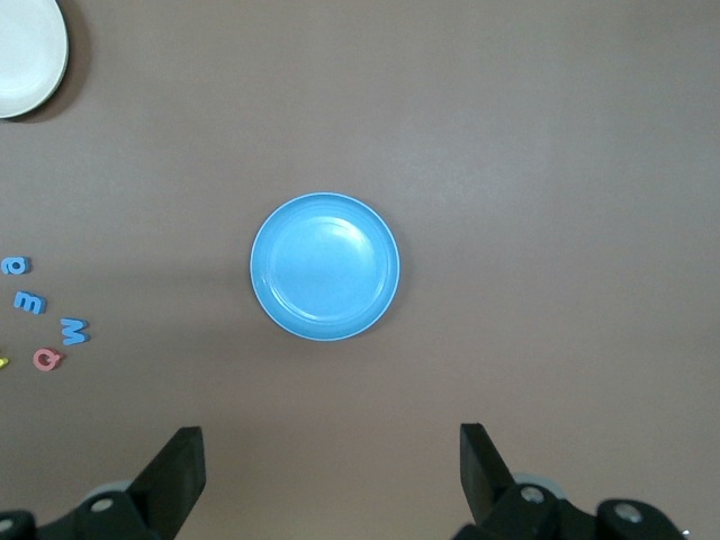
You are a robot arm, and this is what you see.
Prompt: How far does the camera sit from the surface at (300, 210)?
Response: approximately 22.9 in

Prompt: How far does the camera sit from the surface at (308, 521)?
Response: approximately 25.6 in

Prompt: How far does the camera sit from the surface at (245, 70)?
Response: approximately 22.5 in

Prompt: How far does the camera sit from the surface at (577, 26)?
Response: approximately 22.0 in

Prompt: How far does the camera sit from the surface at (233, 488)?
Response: approximately 25.4 in

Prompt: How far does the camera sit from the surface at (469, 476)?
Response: approximately 5.5 in

